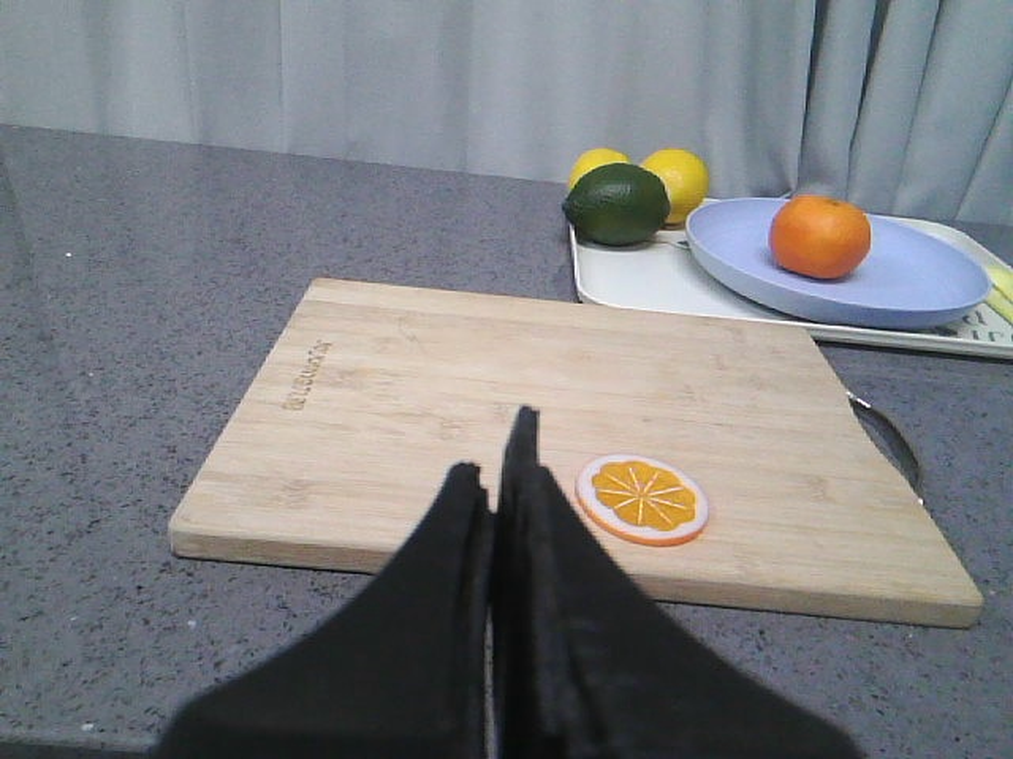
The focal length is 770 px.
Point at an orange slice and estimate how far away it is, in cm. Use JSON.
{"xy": [635, 497], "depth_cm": 34.4}
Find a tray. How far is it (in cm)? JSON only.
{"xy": [656, 275], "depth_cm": 61.7}
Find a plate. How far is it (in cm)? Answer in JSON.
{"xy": [915, 283], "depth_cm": 64.1}
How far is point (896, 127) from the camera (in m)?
0.772
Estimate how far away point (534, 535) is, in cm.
9.5
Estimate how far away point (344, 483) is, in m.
0.340
